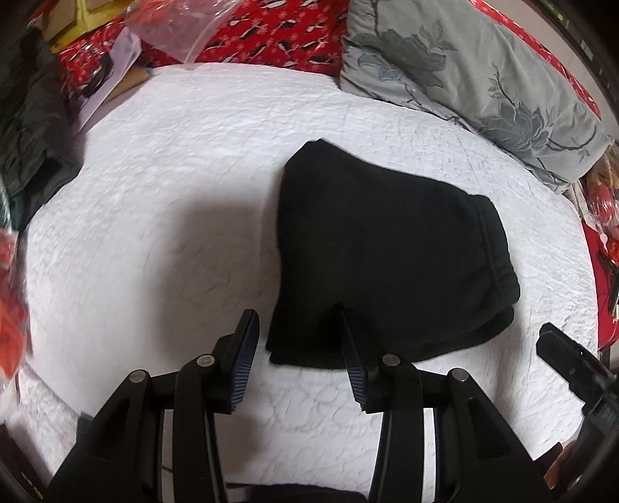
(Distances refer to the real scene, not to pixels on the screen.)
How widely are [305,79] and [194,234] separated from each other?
0.344m

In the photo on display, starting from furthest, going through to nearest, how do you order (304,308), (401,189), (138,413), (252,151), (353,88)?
(353,88) > (252,151) > (401,189) > (304,308) > (138,413)

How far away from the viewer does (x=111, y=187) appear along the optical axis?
20.5 cm

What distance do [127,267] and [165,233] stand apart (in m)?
0.047

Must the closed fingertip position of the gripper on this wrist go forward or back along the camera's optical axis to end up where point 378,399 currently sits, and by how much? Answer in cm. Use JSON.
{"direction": "back", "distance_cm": 6.9}

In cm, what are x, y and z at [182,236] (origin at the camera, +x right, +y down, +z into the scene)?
(-9.8, -1.4, 18.1)

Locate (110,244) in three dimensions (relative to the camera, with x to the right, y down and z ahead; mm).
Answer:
(-182, -9, 174)

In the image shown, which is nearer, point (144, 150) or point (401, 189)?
point (401, 189)

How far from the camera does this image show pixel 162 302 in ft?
0.517

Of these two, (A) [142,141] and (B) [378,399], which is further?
(A) [142,141]

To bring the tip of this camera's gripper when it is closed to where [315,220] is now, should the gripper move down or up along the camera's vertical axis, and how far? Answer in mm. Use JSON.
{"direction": "up", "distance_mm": 55}

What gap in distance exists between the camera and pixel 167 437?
4.64 inches

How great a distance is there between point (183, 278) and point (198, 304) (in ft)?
0.079

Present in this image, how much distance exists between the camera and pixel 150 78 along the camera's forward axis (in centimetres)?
33.7

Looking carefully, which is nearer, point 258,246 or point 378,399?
point 378,399

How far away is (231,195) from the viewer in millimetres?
202

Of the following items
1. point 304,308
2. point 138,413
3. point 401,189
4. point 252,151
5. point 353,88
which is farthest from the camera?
point 353,88

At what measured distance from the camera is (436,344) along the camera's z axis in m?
0.131

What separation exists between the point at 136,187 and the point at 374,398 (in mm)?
271

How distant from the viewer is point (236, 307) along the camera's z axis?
161mm

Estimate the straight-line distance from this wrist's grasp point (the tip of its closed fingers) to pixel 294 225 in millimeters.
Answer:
54

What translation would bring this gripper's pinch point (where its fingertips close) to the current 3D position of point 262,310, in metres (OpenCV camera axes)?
(-0.027, 0.005, 0.031)

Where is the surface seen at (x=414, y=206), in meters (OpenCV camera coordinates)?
(0.082, -0.034, 0.153)

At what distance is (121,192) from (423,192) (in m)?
0.294

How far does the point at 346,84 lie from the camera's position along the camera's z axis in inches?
12.88

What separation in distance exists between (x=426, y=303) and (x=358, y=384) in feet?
0.283

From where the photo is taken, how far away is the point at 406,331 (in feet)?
0.425
